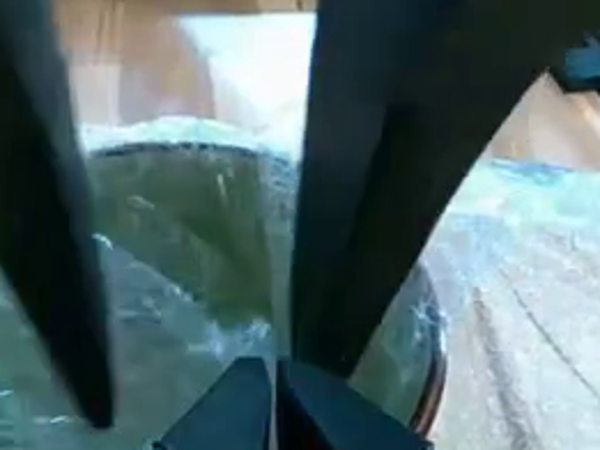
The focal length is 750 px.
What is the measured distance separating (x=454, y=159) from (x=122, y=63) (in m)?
0.296

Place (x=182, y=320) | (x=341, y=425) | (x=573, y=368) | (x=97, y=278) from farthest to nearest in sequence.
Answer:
(x=573, y=368) → (x=182, y=320) → (x=97, y=278) → (x=341, y=425)

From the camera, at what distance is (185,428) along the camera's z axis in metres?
0.077

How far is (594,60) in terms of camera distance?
388 millimetres

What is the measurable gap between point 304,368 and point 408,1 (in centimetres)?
4.8

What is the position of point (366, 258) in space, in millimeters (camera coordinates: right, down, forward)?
(9, 5, 113)

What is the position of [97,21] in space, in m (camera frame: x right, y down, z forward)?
(-0.110, -0.110, 0.398)

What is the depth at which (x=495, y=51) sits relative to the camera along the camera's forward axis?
3.76 inches

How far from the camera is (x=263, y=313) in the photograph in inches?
6.10

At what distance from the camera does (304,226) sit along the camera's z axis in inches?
5.01

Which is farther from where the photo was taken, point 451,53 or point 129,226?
point 129,226

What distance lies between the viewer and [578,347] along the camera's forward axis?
0.266 m

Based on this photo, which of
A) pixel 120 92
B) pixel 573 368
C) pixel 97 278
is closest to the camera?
pixel 97 278

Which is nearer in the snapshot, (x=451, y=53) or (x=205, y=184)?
(x=451, y=53)

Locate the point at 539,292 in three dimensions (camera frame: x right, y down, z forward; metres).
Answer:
(0.085, 0.025, 0.282)

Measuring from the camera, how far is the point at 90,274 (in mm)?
107

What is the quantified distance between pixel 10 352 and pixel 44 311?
3.9 centimetres

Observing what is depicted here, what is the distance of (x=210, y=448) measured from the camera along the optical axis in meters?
0.072

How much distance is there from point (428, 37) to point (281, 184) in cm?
7.7

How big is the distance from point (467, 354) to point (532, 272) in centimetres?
5.0

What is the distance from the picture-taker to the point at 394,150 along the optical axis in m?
0.103

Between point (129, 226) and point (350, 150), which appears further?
point (129, 226)

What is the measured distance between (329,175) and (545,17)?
3.8cm
